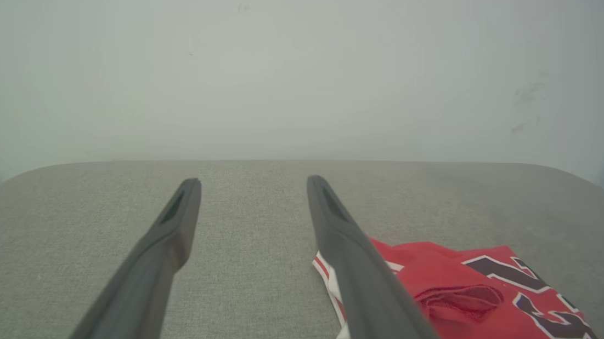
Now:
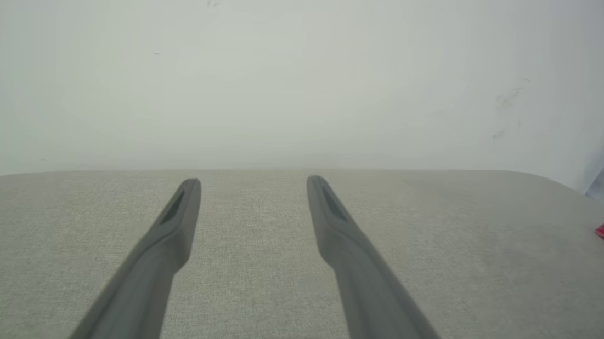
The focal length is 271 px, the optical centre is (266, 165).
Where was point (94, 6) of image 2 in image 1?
[137, 12]
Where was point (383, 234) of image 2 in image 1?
[402, 216]
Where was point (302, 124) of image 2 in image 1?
[324, 118]
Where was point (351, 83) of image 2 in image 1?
[371, 79]
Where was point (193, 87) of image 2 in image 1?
[224, 85]
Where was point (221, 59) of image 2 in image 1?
[250, 58]
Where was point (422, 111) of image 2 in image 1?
[441, 106]
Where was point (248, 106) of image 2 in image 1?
[274, 102]
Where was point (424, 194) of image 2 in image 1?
[441, 183]
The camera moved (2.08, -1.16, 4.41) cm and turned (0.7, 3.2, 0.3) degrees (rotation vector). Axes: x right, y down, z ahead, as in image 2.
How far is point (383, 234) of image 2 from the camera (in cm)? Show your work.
In image 1: (402, 216)
Lens distortion: small
With the camera's turn undone = (402, 216) rotated by (-0.7, -3.2, -0.3) degrees = (384, 217)
Disparity in y = 217 − 234 = -17 px
Pixels from centre = 217 − 165 = 52 px
Depth = (focal length × move down − pixels from centre × move ahead) / disparity = (271 × (-1.16) − 52 × 4.41) / (-17) = (-314.36 − 229.32) / (-17) = -543.68 / (-17) = 32.0 cm
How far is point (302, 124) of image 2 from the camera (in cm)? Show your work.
In image 1: (324, 118)
Lens distortion: small
With the camera's turn undone = (324, 118) rotated by (-0.7, -3.2, -0.3) degrees = (308, 122)
Disparity in x = 308 − 302 = 6 px, too small to triangulate
Estimated depth ≈ 62.0 cm
